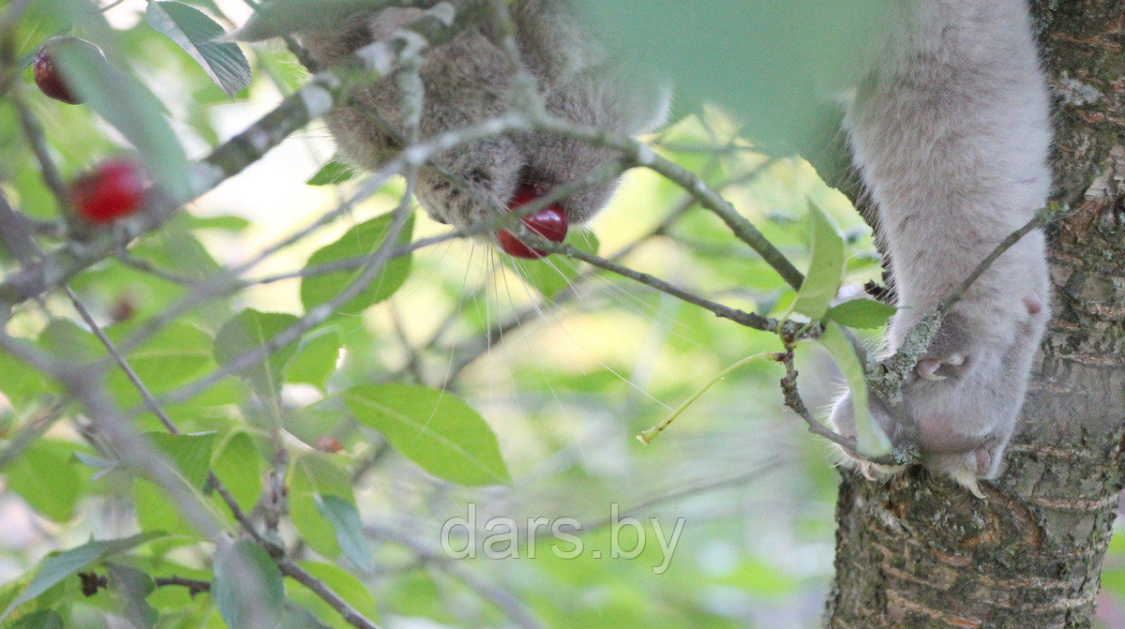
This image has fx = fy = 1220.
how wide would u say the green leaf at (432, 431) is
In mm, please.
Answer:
26 millimeters
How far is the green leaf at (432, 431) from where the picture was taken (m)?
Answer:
0.416 meters
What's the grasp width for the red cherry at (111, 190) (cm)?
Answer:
1.8 centimeters
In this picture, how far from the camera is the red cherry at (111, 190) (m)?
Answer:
0.274 meters
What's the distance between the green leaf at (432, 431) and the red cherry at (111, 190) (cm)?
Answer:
16.7 centimeters
